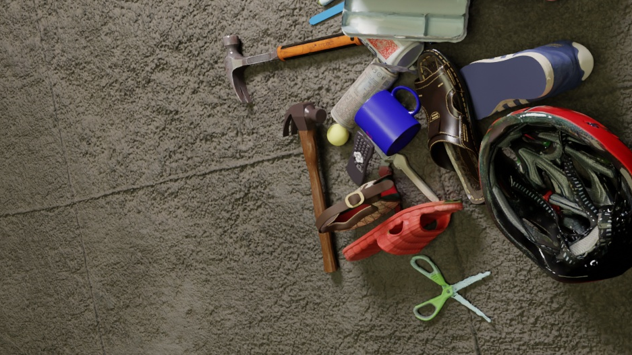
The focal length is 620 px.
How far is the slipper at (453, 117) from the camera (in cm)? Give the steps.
Edges: (438, 50), (472, 202)
Actual span across the line of sight ≈ 24.9 cm
Span in the image = √((472 - 438)² + (202 - 50)²) = 156 px
Distance = focal length · actual span / span in the image = 620 · 24.9 / 156 = 99.0 cm
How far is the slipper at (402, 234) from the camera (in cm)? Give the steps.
Edges: (353, 260), (445, 200)
Actual span across the line of sight ≈ 18.5 cm
Span in the image = √((445 - 353)² + (260 - 200)²) = 110 px
Distance = focal length · actual span / span in the image = 620 · 18.5 / 110 = 104.3 cm
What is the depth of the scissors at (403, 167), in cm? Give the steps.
Edges: (371, 140), (439, 202)
Actual span across the line of sight ≈ 16.3 cm
Span in the image = √((439 - 371)² + (202 - 140)²) = 92 px
Distance = focal length · actual span / span in the image = 620 · 16.3 / 92 = 109.8 cm
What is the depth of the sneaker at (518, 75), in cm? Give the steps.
Edges: (468, 92), (590, 52)
Actual span across the line of sight ≈ 19.8 cm
Span in the image = √((590 - 468)² + (92 - 52)²) = 128 px
Distance = focal length · actual span / span in the image = 620 · 19.8 / 128 = 95.9 cm
